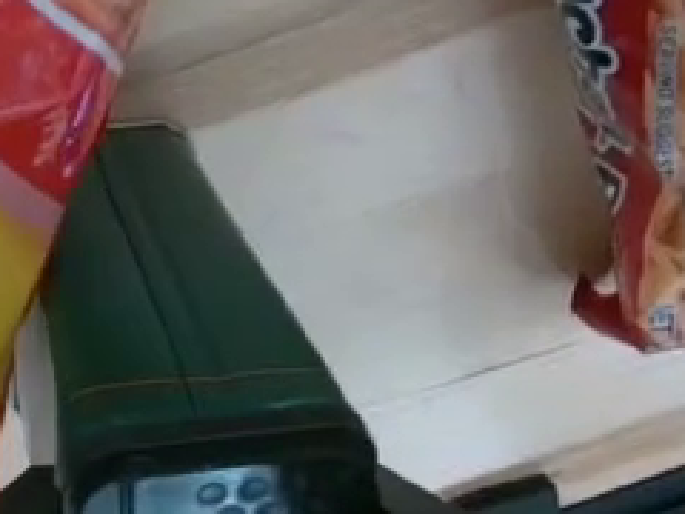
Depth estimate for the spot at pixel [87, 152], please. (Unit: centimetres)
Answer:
9.5
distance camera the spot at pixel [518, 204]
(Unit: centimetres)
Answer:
18.6
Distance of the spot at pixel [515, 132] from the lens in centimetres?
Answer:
17.7
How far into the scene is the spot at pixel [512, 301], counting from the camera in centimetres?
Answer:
19.7
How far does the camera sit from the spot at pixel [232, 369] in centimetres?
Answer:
9.0
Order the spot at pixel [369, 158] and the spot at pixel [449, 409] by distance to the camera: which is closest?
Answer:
spot at pixel [369, 158]
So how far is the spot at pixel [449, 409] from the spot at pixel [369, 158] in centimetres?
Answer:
6.6
